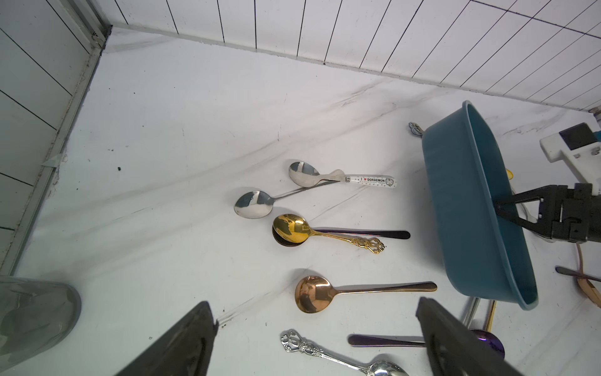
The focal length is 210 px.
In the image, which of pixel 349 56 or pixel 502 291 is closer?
pixel 502 291

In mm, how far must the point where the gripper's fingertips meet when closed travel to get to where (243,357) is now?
198

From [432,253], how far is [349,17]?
0.371 meters

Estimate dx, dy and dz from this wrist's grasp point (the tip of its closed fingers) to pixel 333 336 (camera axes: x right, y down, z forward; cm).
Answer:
(2.7, 11.9, 16.3)

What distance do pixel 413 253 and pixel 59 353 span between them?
41.4 centimetres

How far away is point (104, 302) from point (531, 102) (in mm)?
900

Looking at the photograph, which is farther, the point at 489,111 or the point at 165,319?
the point at 489,111

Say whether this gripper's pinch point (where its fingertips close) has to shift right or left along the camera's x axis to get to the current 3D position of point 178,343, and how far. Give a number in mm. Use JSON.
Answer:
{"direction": "left", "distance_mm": 49}

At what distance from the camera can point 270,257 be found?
0.889 ft

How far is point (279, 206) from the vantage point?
0.294m

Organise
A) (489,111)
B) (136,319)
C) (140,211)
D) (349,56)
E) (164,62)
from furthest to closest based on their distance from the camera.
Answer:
(489,111) → (349,56) → (164,62) → (140,211) → (136,319)

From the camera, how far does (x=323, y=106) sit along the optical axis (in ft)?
1.218

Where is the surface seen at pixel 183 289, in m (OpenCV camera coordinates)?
(-0.145, 0.106, 0.239)

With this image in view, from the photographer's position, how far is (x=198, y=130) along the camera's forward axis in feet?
0.999

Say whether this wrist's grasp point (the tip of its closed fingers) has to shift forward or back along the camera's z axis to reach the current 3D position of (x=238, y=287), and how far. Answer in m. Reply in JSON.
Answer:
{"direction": "forward", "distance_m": 0.157}

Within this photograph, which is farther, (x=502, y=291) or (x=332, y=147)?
(x=332, y=147)

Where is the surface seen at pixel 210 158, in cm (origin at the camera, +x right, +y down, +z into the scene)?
(-14.1, -4.0, 29.5)

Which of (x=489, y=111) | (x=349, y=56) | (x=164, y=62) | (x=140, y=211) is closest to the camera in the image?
(x=140, y=211)

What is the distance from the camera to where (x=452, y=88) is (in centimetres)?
47.0

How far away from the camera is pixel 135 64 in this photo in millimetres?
316

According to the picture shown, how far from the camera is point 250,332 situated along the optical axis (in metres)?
0.241

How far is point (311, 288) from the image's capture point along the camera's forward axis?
25.9 centimetres

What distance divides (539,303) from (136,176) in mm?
626

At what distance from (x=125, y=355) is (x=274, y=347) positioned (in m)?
0.147

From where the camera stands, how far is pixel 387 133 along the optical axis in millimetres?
386

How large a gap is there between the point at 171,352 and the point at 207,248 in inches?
7.89

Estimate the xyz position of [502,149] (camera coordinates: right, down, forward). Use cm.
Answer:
(40.4, -7.9, 44.7)
